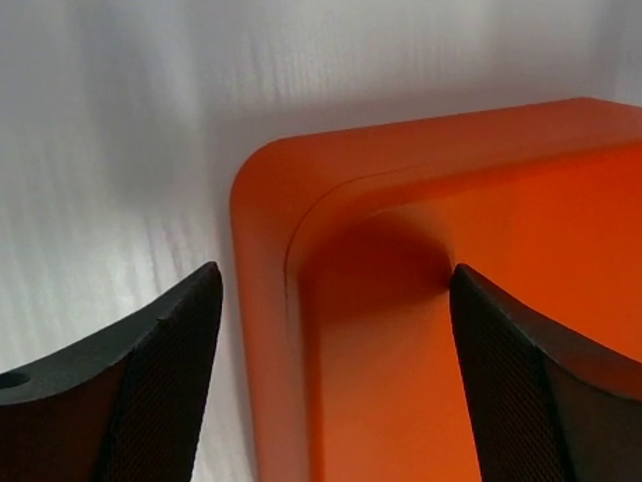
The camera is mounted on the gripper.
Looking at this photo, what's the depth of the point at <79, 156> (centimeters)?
15.9
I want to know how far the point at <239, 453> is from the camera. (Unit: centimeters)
22.3
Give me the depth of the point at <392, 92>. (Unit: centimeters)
19.4
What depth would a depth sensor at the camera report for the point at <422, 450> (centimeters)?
17.3
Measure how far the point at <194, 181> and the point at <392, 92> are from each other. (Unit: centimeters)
7.6
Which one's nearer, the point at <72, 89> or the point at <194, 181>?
point at <72, 89>
